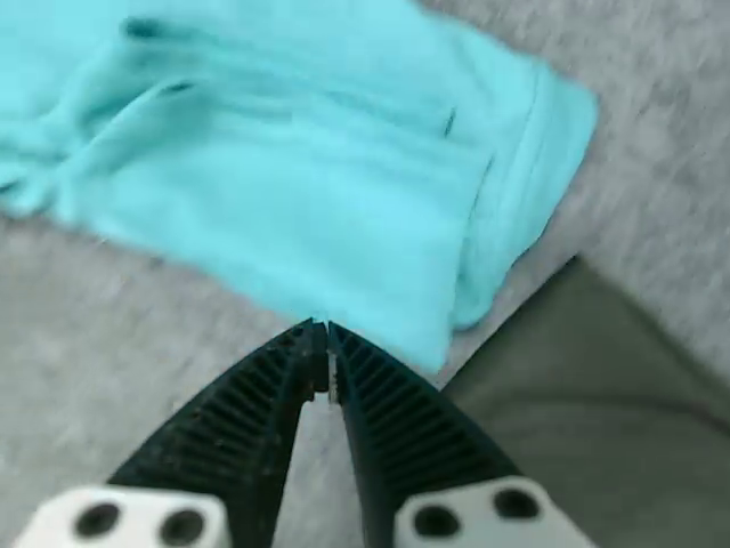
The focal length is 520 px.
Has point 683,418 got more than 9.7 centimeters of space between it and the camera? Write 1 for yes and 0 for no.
1
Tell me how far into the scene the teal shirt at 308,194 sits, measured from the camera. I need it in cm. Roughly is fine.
18 centimeters
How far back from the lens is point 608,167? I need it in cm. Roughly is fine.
19 centimeters
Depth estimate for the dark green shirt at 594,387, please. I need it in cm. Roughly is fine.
21 centimeters
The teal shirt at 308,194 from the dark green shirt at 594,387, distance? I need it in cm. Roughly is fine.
14 centimeters
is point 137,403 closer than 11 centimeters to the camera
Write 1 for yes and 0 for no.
0
